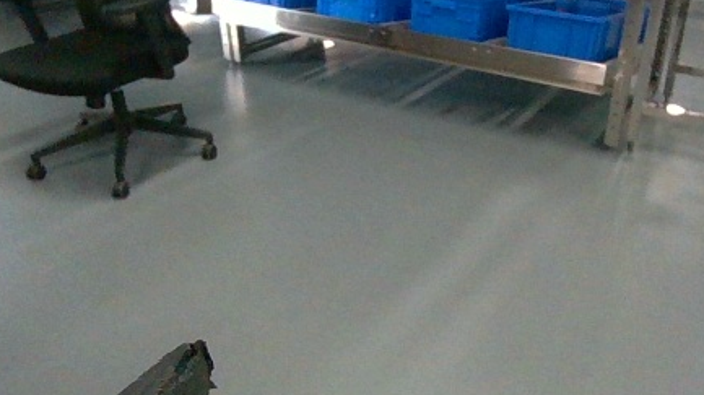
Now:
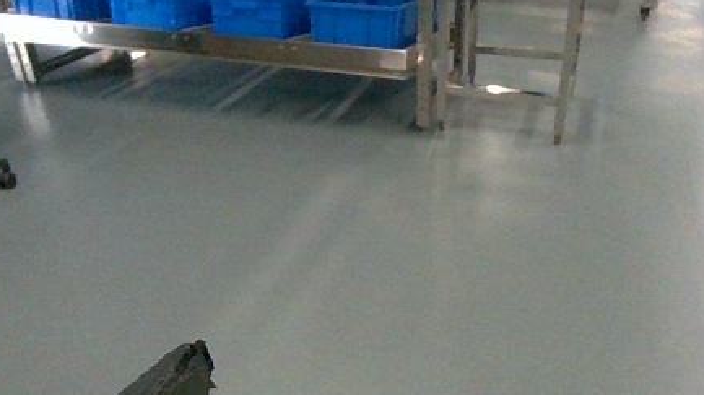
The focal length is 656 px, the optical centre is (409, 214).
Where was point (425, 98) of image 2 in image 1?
[617, 116]
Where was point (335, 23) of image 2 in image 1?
[534, 30]
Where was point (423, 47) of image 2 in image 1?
[624, 63]
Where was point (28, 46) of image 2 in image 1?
[238, 28]
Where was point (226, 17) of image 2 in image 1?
[424, 14]
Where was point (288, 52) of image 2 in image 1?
[480, 55]
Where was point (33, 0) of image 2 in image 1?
out of view
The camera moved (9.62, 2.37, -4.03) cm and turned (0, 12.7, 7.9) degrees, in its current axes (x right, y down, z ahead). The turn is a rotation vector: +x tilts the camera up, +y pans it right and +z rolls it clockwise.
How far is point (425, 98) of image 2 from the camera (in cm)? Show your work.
Match in image 1: (617, 116)
Lens distortion: small
With the camera's turn undone = (617, 116) rotated by (0, -12.7, -7.9) degrees = (451, 103)
Disparity in x = 451 - 425 = 26 px
Pixels from centre = 451 - 409 = 42 px
Depth = (focal length * move right - pixels from centre * move ahead) / disparity = (656 * 9.62 - 42 * (-4.03)) / 26 = (6310.72 - (-169.26)) / 26 = 6479.98 / 26 = 249.2 cm
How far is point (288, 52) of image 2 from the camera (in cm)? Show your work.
Match in image 1: (480, 55)
Lens distortion: small
With the camera's turn undone = (480, 55) rotated by (0, -12.7, -7.9) degrees = (312, 56)
Disparity in x = 312 - 288 = 24 px
Pixels from centre = 312 - 409 = -97 px
Depth = (focal length * move right - pixels from centre * move ahead) / disparity = (656 * 9.62 - (-97) * (-4.03)) / 24 = (6310.72 - 390.91) / 24 = 5919.81 / 24 = 246.7 cm
